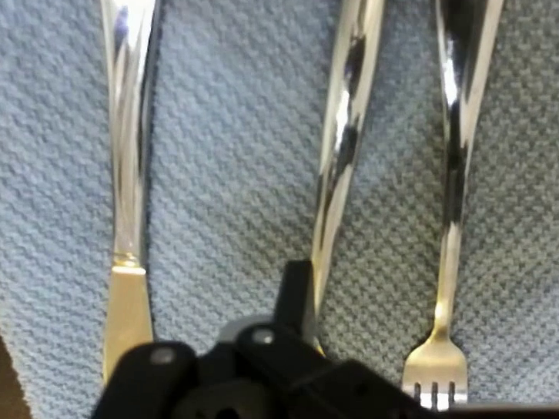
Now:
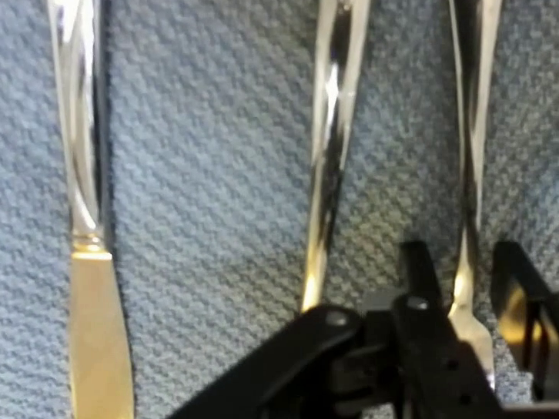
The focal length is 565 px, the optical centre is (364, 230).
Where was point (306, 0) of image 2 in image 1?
[319, 74]
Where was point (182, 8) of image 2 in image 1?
[216, 76]
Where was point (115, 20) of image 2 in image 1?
[161, 82]
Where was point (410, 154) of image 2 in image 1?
[401, 202]
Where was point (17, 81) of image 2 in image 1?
[78, 126]
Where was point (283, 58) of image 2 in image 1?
[297, 119]
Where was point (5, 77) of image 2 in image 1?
[69, 123]
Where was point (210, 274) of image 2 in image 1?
[225, 290]
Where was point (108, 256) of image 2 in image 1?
[141, 271]
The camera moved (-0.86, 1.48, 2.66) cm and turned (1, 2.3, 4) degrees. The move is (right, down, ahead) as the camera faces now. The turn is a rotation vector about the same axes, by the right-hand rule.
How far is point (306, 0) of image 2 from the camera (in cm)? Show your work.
Same point in image 1: (319, 74)
Lens distortion: small
Corrected for the turn = (319, 74) rotated by (-1, -2.3, -4) degrees = (286, 88)
Parallax in y = 88 - 0 = 88 px
Pixels from centre = 88 - 230 = -142 px
Depth = (focal length * move down - pixels from centre * move ahead) / parallax = (565 * 1.48 - (-142) * 2.66) / 88 = (836.2 - (-377.72)) / 88 = 1213.92 / 88 = 13.8 cm
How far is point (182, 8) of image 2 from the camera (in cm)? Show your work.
Same point in image 1: (216, 76)
Lens distortion: small
Corrected for the turn = (216, 76) rotated by (-1, -2.3, -4) degrees = (182, 96)
Parallax in y = 96 - 8 = 88 px
Pixels from centre = 96 - 230 = -134 px
Depth = (focal length * move down - pixels from centre * move ahead) / parallax = (565 * 1.48 - (-134) * 2.66) / 88 = (836.2 - (-356.44)) / 88 = 1192.64 / 88 = 13.6 cm
